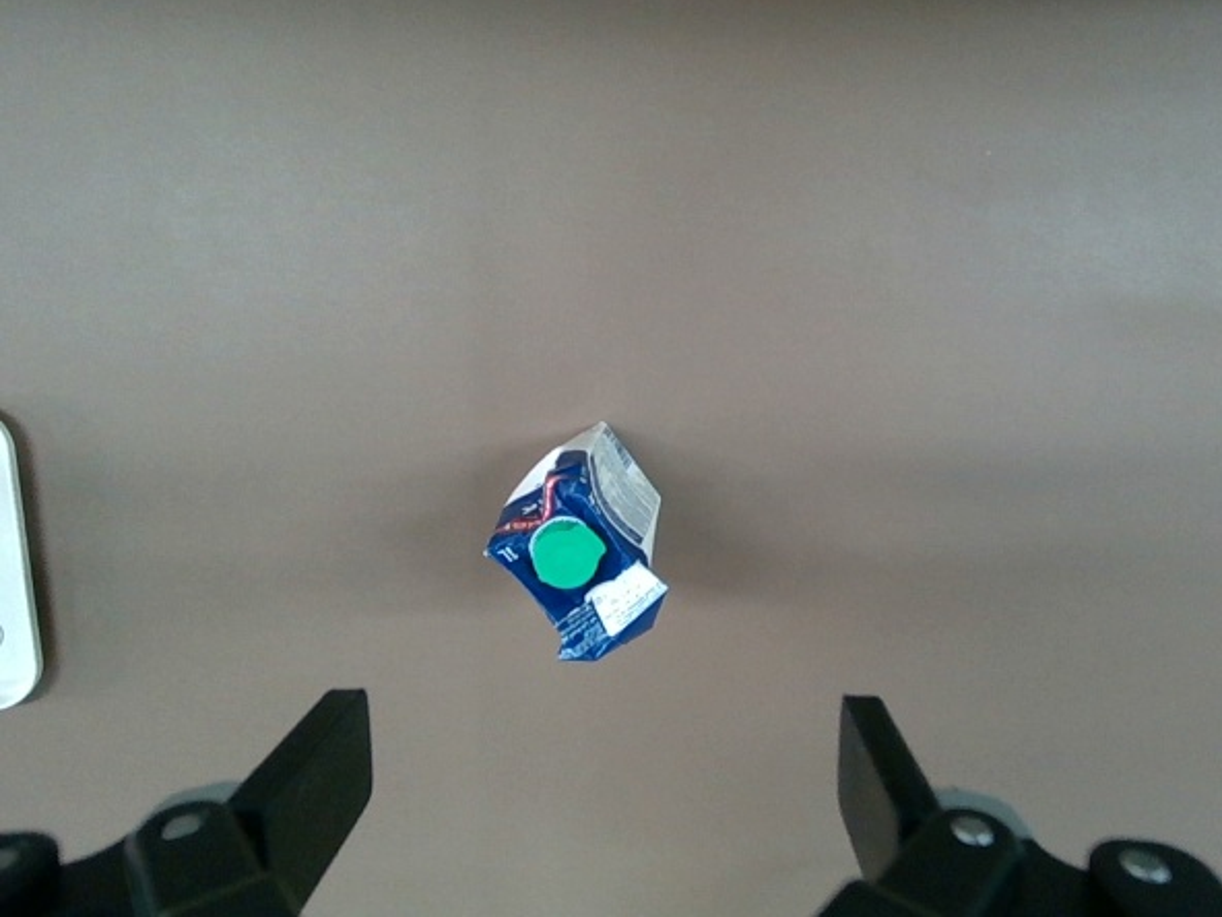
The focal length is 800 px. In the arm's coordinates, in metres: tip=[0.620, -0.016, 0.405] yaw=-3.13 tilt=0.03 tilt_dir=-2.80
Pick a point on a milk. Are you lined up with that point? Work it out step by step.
Milk: pixel (579, 544)
Going straight down, the gripper lands at: (627, 452)
Error right in the picture: about -0.021 m
Error up in the picture: about -0.018 m
Picture right, in the arm's axes = (cos(yaw), sin(yaw)) = (cos(-3.13), sin(-3.13)) = (-1.000, -0.012)
Picture up, in the arm's axes = (-sin(yaw), cos(yaw)) = (0.012, -1.000)
Move = error right * picture right + error up * picture up = -0.021 * (-1.000, -0.012) + (-0.018) * (0.012, -1.000) = (0.021, 0.018) m
Target = tip + move = (0.620, -0.016) + (0.021, 0.018) = (0.641, 0.002) m
Length of the move = sqrt(0.021^2 + 0.018^2) = 0.028 m
Lined up (within 0.02 m)? 0.028 >= 0.02, so no
